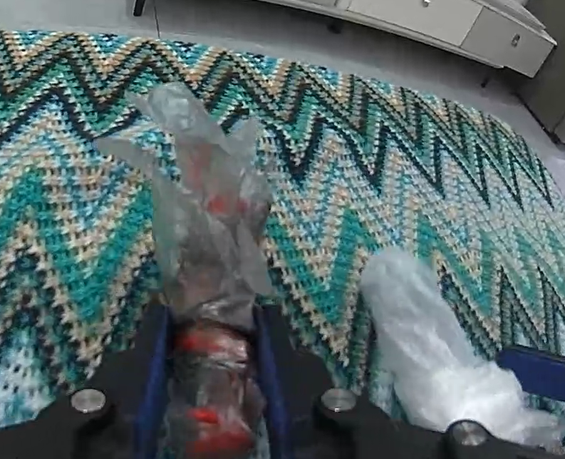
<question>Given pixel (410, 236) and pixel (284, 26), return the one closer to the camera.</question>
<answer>Pixel (410, 236)</answer>
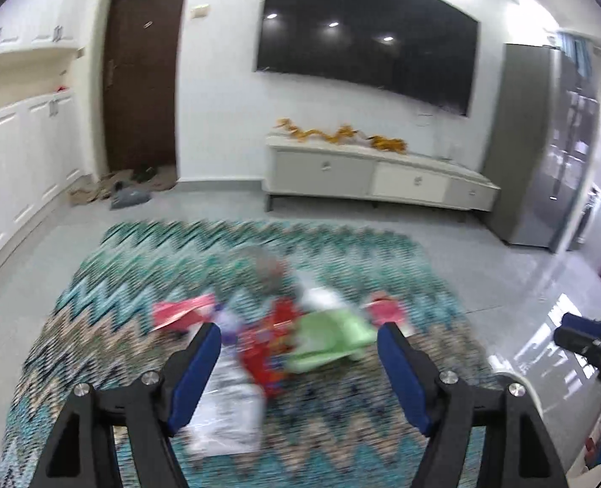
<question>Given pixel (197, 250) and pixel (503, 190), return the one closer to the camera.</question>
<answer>Pixel (197, 250)</answer>
